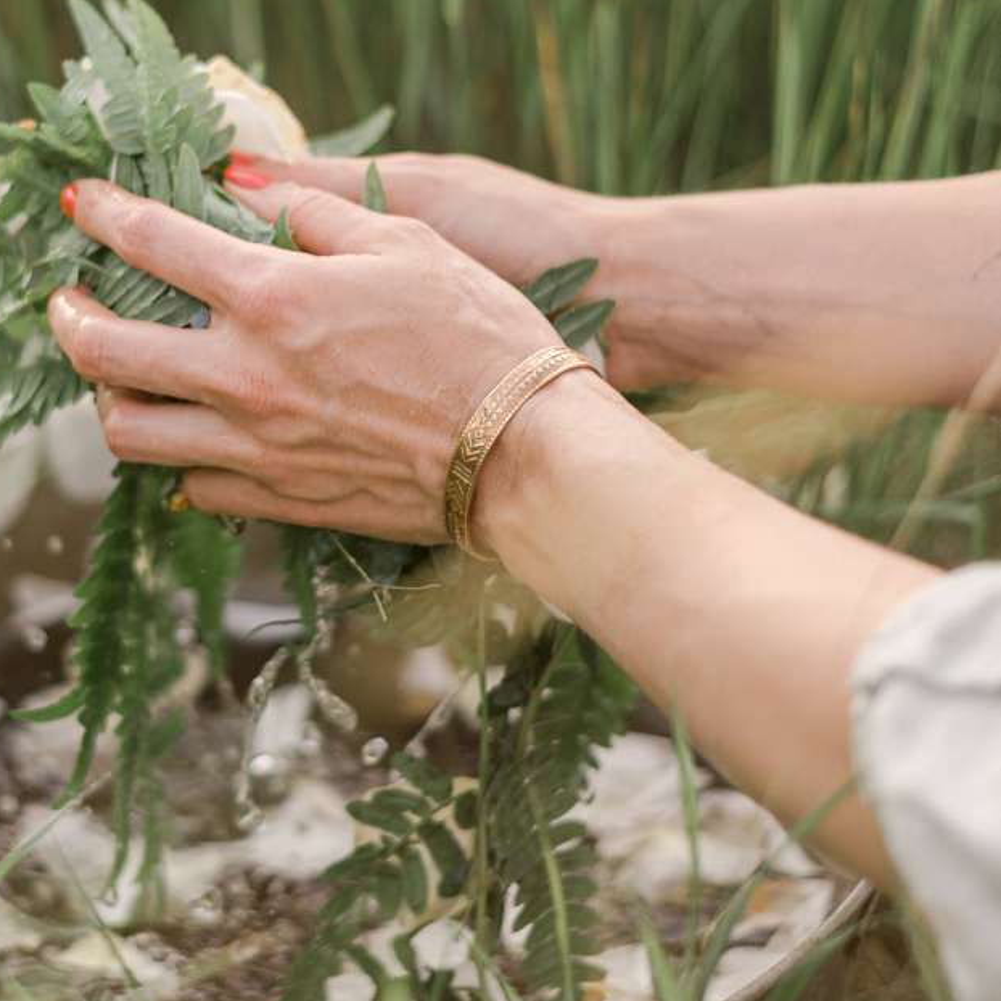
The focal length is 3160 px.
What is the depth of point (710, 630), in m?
0.922
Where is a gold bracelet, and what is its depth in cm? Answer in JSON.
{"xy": [493, 430], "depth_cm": 104.8}
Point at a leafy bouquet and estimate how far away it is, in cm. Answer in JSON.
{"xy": [198, 560], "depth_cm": 122.1}
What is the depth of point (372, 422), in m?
1.085
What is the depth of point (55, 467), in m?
1.415
